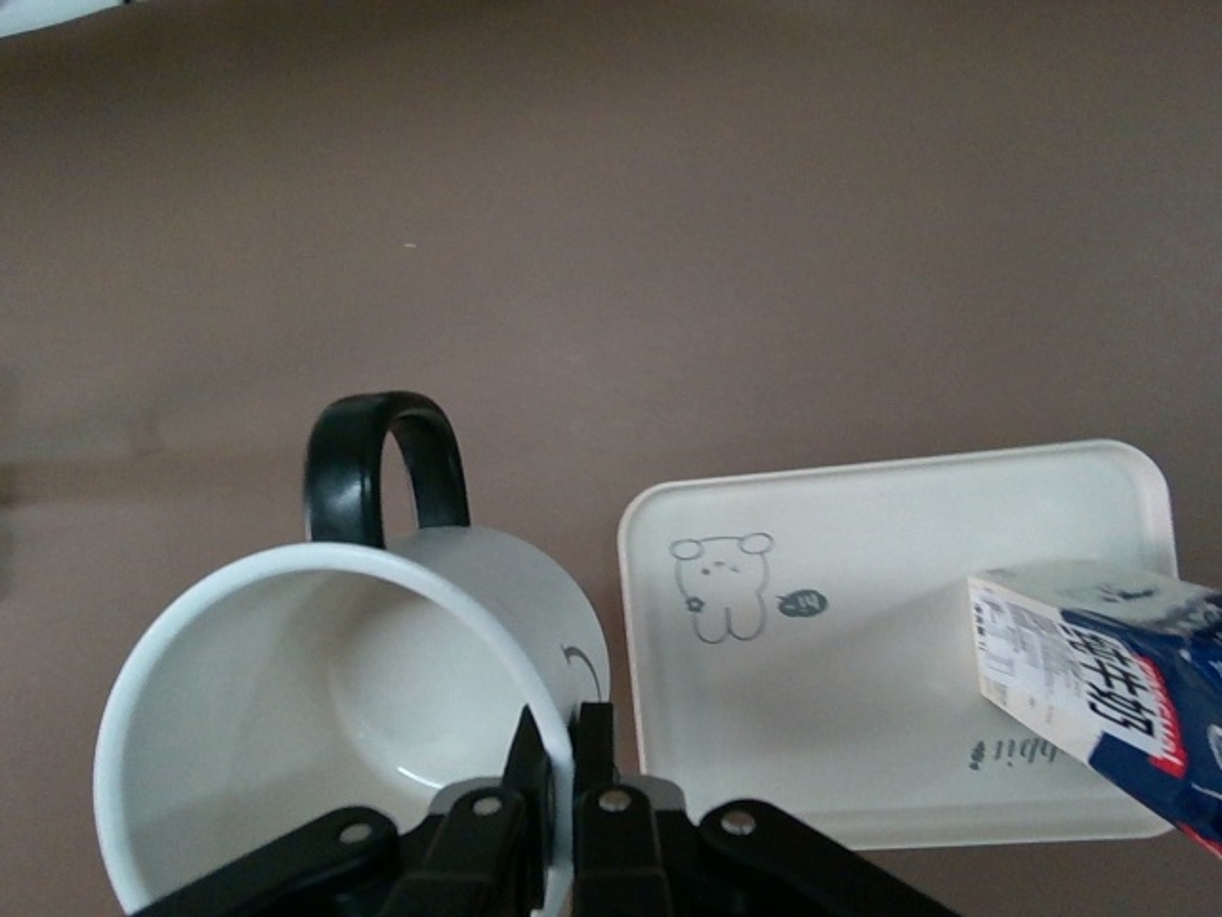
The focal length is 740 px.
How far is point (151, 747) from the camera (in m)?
0.14
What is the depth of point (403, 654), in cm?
21.4
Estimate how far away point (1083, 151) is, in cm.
41.9
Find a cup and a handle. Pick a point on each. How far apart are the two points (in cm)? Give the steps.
Cup: pixel (337, 669), depth: about 20.7 cm
Handle: pixel (350, 430), depth: about 15.0 cm
Difference in the image plane: about 6.9 cm
Depth difference = 20.7 - 15.0 = 5.7 cm
Total distance = sqrt(difference in the image plane^2 + depth difference^2) = sqrt(6.9^2 + 5.7^2) = 8.9 cm
